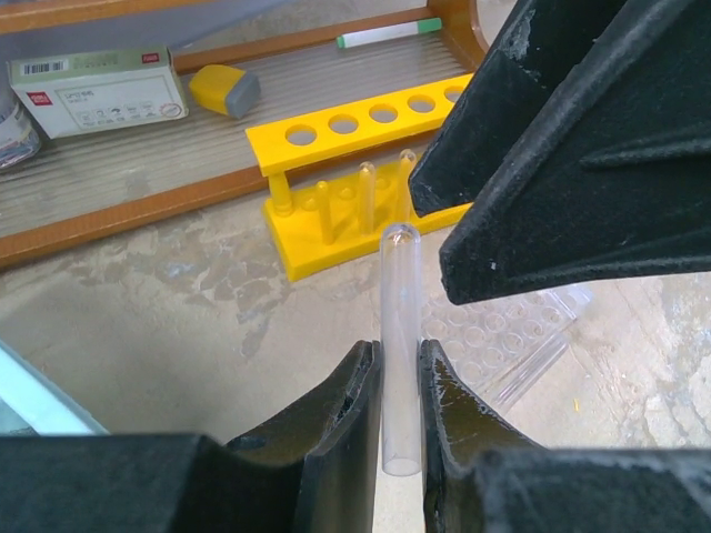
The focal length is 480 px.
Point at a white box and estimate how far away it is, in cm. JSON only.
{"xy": [109, 89], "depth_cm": 37.9}
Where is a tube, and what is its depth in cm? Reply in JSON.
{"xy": [400, 247], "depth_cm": 15.1}
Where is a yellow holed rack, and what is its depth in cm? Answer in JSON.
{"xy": [312, 235], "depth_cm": 38.3}
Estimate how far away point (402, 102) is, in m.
0.366
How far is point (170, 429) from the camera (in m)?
0.309
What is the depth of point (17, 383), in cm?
17.7
